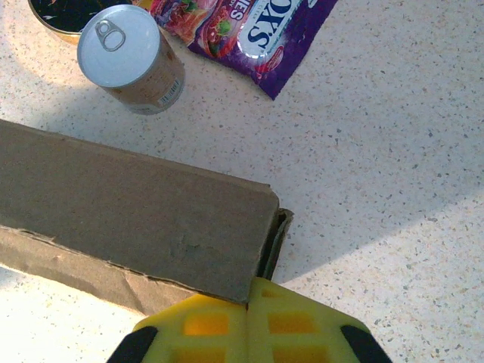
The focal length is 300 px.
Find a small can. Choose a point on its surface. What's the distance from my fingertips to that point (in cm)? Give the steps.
Where the fingertips would meet: pixel (247, 294), depth ≈ 9.3 cm
Small can: pixel (130, 59), depth ≈ 24.3 cm
Ahead = object depth − fingertip depth = 24.3 − 9.3 = 15.0 cm
Right of the fingertips ≈ -9.5 cm
Down from the fingertips ≈ -13.8 cm
Straight-line distance = √(ahead² + right² + down²) = √(15.0² + (-9.5)² + (-13.8)²) = 22.5 cm
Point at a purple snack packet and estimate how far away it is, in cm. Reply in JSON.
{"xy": [250, 31], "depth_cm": 26.3}
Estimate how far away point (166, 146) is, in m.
0.292
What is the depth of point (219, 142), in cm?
28.4
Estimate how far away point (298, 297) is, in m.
0.076
